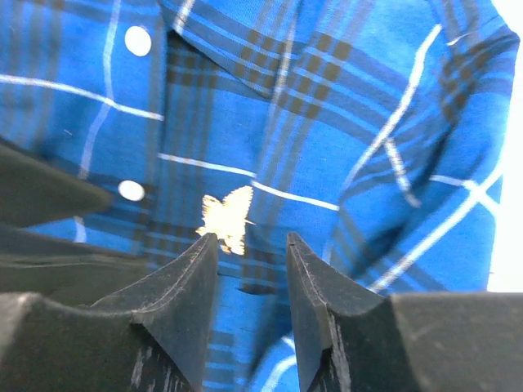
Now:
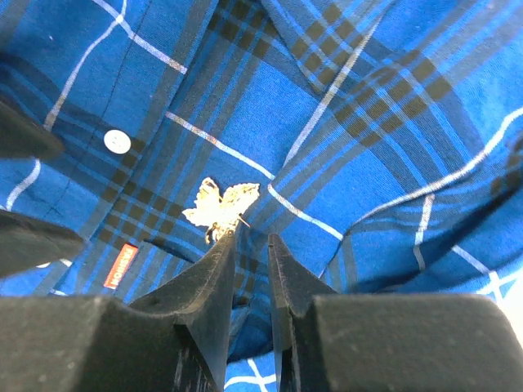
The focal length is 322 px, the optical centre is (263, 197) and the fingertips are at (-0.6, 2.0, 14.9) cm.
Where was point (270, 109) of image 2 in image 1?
[235, 122]
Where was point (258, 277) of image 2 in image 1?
[277, 267]
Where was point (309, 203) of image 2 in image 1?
[290, 184]
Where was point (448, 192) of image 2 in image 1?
[400, 130]
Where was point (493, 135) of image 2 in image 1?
[412, 69]
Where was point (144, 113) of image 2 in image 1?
[144, 161]
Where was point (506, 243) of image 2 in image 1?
[468, 153]
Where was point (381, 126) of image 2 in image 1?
[314, 97]
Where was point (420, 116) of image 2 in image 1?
[340, 77]
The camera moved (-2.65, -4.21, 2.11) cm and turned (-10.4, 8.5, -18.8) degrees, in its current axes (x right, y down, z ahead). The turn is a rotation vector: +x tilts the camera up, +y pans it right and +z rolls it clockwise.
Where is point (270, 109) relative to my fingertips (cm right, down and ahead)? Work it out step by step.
Same point in image 1: (235, 122)
Lens distortion: small
Corrected for the turn = (235, 122) rotated by (10.4, -8.5, 18.8) degrees = (221, 42)
Shift in y = 42 - 109 = -67 px
Pixels from centre = 42 - 197 = -155 px
Depth = (focal length * move down - pixels from centre * move ahead) / shift = (322 * (-4.21) - (-155) * 2.11) / (-67) = (-1355.62 - (-327.05)) / (-67) = -1028.57 / (-67) = 15.4 cm
Right of the camera = (x - centre x) * depth / focal length = (270 - 263) * 15.4 / 322 = 0.3 cm
Down from the camera = (y - centre y) * depth / focal length = (109 - 197) * 15.4 / 322 = -4.2 cm
Offset = (right, down, depth) - fingertips = (0.3, -4.2, 15.4) - (-0.6, 2.0, 14.9) = (0.9, -6.2, 0.5) cm
Would closing now pinch that exact spot? no
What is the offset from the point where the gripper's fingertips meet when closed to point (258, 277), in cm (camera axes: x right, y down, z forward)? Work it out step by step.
Same point in image 1: (277, 267)
Lens distortion: small
Corrected for the turn = (277, 267) rotated by (10.4, -8.5, 18.8) degrees = (216, 202)
Shift in y = 202 - 277 = -75 px
Pixels from centre = 202 - 197 = 5 px
Depth = (focal length * move down - pixels from centre * move ahead) / shift = (322 * (-4.21) - 5 * 2.11) / (-75) = (-1355.62 - 10.55) / (-75) = -1366.17 / (-75) = 18.2 cm
Right of the camera = (x - centre x) * depth / focal length = (258 - 263) * 18.2 / 322 = -0.3 cm
Down from the camera = (y - centre y) * depth / focal length = (277 - 197) * 18.2 / 322 = 4.5 cm
Offset = (right, down, depth) - fingertips = (-0.3, 4.5, 18.2) - (-0.6, 2.0, 14.9) = (0.3, 2.5, 3.3) cm
Would closing now pinch that exact spot? no
